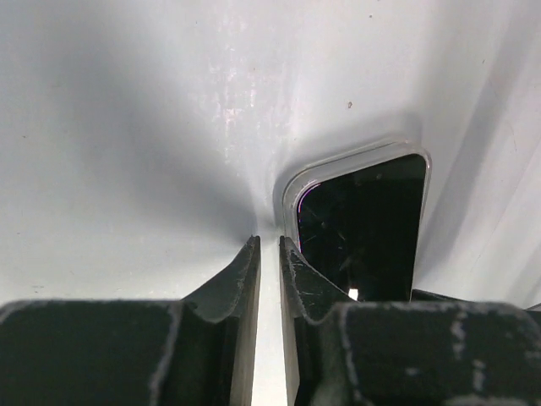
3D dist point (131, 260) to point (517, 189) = 25.2 cm.
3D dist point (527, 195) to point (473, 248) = 5.4 cm.
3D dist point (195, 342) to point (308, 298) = 4.2 cm.
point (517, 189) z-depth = 22.8 cm.
